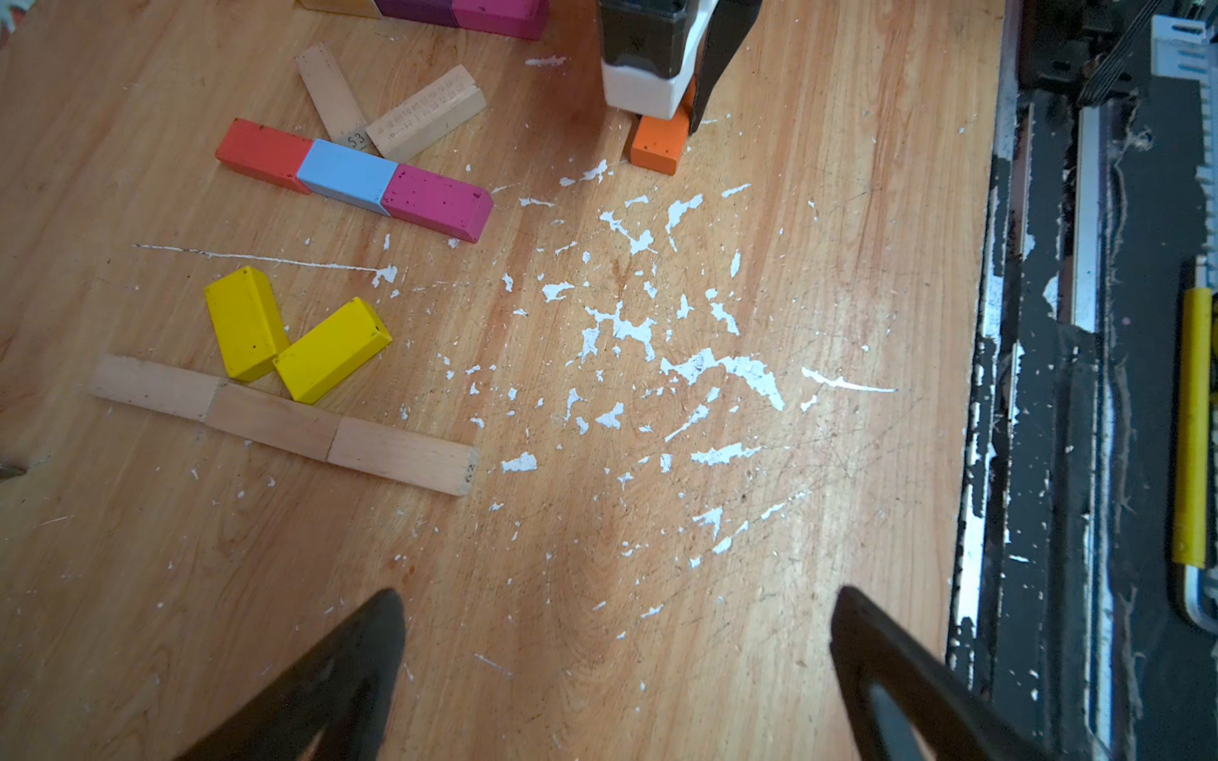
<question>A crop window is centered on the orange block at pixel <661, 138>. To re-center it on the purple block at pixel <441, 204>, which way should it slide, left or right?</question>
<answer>Left</answer>
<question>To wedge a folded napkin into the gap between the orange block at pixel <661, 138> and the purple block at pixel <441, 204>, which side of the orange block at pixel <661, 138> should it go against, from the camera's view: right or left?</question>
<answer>Left</answer>
